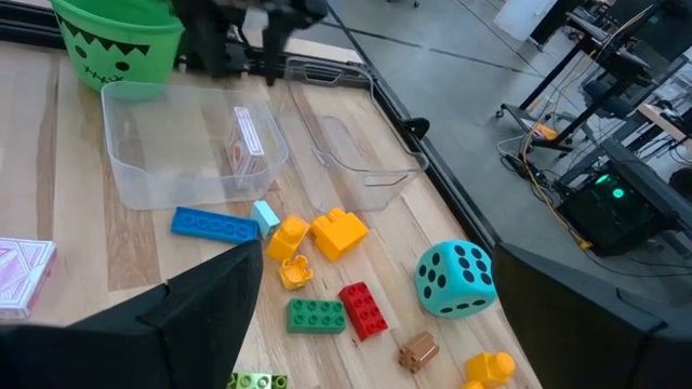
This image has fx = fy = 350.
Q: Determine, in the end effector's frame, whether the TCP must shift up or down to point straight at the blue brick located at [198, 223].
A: down
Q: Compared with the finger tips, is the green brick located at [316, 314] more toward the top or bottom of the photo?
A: bottom
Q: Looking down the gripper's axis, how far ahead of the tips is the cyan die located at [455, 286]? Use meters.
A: approx. 0.278 m
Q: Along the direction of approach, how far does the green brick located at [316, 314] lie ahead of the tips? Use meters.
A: approx. 0.225 m
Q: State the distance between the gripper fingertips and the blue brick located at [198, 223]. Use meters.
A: approx. 0.363 m
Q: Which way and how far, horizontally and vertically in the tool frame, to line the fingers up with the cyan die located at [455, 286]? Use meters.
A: right: 0.128 m, then down: 0.206 m
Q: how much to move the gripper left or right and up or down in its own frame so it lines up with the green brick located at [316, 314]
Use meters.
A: left: 0.044 m, then down: 0.207 m
